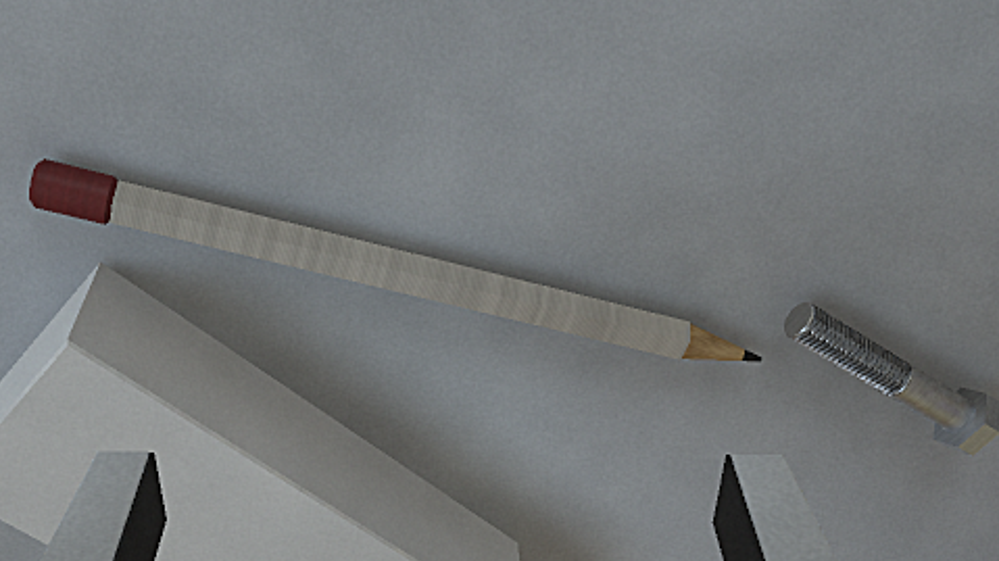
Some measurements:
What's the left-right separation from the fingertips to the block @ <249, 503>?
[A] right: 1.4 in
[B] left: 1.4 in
B
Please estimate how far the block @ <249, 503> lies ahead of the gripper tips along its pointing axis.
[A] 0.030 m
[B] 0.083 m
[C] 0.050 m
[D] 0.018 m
C
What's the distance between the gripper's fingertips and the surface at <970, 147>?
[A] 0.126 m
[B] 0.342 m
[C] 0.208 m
A
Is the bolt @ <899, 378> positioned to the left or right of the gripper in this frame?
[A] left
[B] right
B
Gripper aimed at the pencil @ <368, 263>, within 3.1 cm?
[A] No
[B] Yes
B
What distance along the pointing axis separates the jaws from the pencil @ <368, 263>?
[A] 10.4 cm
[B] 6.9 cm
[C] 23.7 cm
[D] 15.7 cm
B
